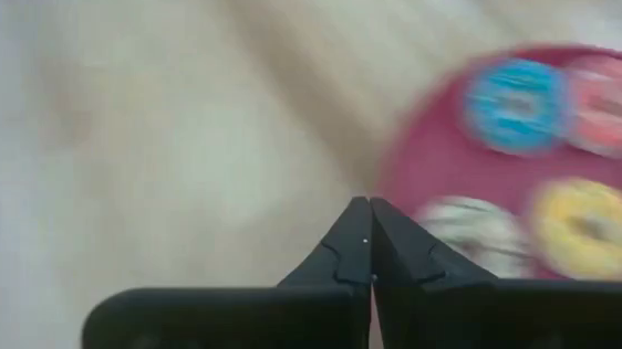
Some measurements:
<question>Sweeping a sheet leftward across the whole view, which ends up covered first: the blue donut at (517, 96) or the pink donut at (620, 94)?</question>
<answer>the pink donut</answer>
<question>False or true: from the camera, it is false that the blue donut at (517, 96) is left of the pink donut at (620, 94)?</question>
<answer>false</answer>
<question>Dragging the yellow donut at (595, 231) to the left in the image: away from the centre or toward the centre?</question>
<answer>toward the centre</answer>
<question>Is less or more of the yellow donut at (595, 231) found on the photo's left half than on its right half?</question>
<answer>less</answer>
